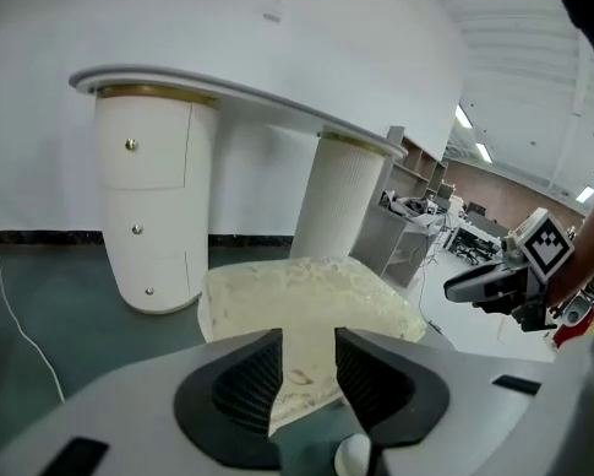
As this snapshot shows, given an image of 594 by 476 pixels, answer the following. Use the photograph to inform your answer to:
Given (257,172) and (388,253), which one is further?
(388,253)

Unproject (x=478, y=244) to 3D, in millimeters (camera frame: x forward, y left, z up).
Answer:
(2390, -3170, -120)

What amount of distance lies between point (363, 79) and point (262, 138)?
69.6cm

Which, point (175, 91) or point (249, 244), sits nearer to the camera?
point (175, 91)

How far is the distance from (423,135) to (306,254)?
143.0cm

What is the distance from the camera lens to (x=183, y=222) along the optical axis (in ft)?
1.628

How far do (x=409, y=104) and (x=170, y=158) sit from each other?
149.4cm

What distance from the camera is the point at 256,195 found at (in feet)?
3.068

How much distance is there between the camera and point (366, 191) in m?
0.638

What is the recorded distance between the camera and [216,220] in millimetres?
906

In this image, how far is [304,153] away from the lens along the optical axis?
0.927m

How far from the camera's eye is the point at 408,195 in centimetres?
140.8

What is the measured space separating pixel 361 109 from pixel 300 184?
592 millimetres

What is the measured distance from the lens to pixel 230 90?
33.2 cm

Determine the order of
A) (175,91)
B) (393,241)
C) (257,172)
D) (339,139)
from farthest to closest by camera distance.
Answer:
(393,241) → (257,172) → (339,139) → (175,91)

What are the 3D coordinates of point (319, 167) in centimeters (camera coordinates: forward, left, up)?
(64.8, -7.8, 25.9)

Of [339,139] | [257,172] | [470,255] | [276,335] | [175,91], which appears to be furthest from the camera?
[470,255]

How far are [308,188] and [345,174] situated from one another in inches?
6.96

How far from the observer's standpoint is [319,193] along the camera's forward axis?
2.184 feet

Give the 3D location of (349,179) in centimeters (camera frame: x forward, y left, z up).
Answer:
(59.8, -17.8, 20.0)

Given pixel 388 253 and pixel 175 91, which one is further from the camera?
pixel 388 253

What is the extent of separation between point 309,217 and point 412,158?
111.9 cm

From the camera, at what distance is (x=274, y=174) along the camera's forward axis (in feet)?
3.028
